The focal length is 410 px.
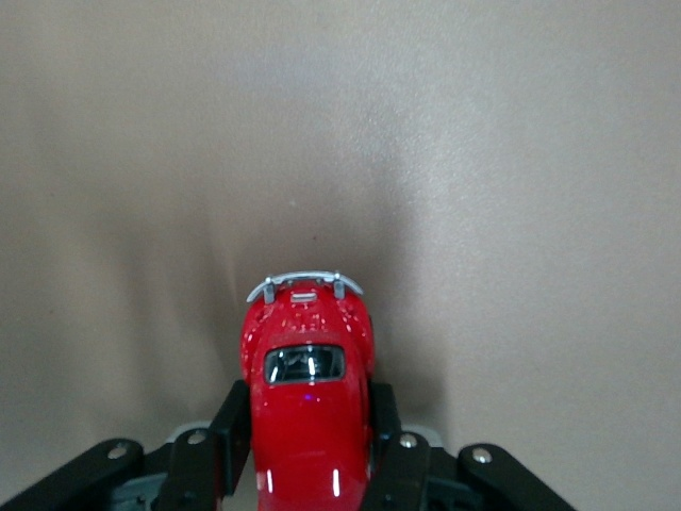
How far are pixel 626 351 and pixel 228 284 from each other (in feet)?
0.49

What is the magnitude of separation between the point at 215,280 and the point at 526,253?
11.3 centimetres

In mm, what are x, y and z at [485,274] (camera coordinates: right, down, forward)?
(52, 6, 150)

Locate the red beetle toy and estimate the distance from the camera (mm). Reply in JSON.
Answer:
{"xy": [306, 399], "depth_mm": 123}

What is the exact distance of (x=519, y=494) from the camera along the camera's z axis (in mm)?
93

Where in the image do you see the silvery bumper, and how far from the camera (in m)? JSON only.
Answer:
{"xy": [303, 275], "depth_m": 0.147}

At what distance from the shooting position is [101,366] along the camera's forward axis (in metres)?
0.15

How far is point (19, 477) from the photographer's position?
6.38 inches

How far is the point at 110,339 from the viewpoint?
15.4cm

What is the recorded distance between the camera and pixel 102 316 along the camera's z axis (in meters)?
0.15

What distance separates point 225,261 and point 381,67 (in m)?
0.09

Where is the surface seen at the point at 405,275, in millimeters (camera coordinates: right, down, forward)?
(23, 7, 150)

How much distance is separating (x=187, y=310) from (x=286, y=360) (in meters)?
0.05

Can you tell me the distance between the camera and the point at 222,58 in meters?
0.14

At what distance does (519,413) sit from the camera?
0.16 metres

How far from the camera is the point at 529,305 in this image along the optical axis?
151mm
